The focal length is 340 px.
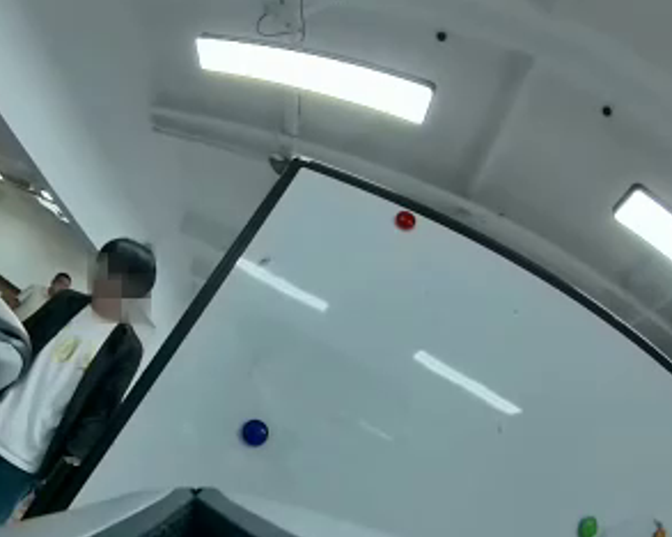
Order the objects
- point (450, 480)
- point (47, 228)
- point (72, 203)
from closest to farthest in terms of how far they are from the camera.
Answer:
point (450, 480) → point (72, 203) → point (47, 228)

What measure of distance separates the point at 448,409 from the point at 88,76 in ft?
11.025

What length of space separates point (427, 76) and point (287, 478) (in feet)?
8.573

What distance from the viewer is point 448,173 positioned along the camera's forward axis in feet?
9.460

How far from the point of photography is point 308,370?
42.1 cm

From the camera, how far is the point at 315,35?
2.342 meters

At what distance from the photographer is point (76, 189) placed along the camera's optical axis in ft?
8.802

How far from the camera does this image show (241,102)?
114.35 inches

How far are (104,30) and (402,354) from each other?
3339 millimetres

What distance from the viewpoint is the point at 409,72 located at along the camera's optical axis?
2.388 metres

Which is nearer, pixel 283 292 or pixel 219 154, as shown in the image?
pixel 283 292

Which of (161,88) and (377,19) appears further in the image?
(161,88)

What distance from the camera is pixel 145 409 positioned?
0.343 metres

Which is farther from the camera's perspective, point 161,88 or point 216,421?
point 161,88

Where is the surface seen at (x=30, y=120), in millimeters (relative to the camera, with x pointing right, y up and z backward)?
(-2233, 1310, -1953)

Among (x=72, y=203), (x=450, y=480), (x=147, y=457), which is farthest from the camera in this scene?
(x=72, y=203)

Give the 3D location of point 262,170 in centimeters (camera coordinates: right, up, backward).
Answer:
(-69.0, 99.2, -345.9)

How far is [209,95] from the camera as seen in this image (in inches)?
114.81

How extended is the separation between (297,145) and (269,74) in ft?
4.137

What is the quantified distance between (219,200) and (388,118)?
2.284 m

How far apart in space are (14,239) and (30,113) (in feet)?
10.336

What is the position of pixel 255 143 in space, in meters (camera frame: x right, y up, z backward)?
(-0.671, 1.156, -3.105)

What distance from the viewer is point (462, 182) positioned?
2.890 meters
